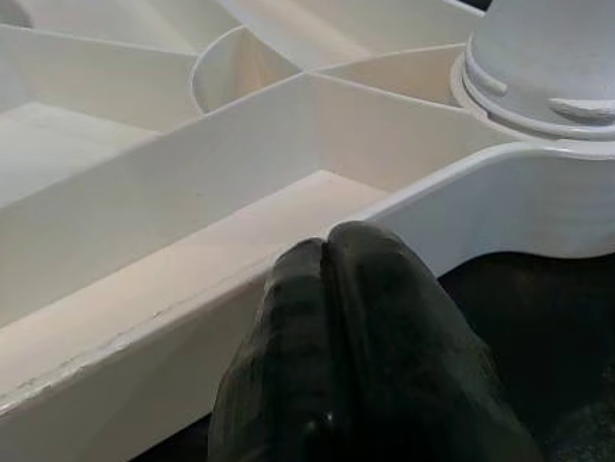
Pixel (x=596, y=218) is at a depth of 130 mm.
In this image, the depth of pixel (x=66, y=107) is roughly 198 mm.
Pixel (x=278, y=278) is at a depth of 80 mm.
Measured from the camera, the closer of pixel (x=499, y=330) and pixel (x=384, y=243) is pixel (x=384, y=243).
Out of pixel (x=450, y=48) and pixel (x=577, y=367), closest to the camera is pixel (x=577, y=367).
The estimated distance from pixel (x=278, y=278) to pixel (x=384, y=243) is 15 mm.
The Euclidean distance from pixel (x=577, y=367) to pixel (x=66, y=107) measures 176 mm.
